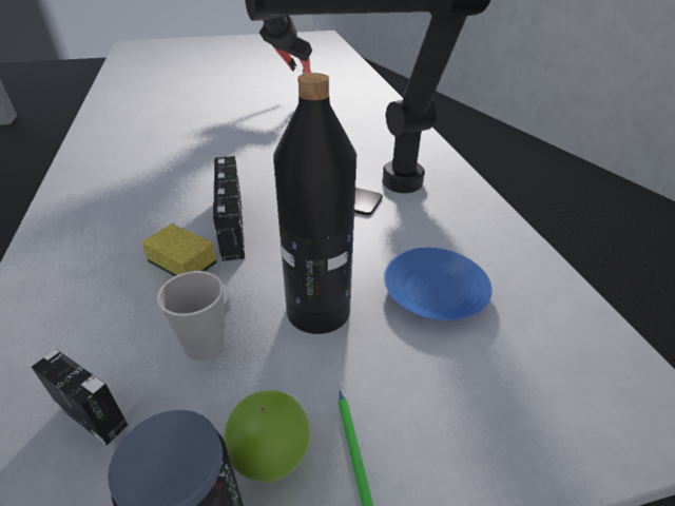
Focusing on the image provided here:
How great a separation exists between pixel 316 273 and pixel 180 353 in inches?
7.95

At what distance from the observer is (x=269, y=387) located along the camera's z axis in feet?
1.68

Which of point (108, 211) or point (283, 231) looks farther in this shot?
point (108, 211)

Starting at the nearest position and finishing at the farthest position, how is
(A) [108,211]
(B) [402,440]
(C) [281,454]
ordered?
(C) [281,454] → (B) [402,440] → (A) [108,211]

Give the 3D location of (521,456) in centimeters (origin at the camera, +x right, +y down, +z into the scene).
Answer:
(18.8, 20.8, 45.3)

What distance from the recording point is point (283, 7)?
0.83 meters

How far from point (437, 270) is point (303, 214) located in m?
0.29

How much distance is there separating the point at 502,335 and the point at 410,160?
37.8 cm

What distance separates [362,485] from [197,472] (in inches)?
7.28

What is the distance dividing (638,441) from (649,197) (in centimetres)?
241.5

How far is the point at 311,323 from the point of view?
0.56 meters

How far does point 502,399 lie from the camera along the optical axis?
1.655ft

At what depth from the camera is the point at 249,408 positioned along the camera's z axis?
1.344 feet

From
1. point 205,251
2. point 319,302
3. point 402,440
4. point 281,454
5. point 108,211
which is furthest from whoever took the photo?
point 108,211

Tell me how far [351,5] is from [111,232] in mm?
544

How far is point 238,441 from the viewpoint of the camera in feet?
1.29

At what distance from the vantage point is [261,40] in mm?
1702

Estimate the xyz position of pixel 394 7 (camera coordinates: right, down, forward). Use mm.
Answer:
(87, -371, 671)

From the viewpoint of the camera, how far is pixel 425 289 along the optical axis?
2.090ft

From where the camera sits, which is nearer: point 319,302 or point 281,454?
point 281,454

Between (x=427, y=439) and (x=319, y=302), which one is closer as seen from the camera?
(x=427, y=439)

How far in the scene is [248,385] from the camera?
0.51 meters

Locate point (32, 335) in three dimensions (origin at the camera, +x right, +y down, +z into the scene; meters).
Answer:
(-0.391, 0.106, 0.567)
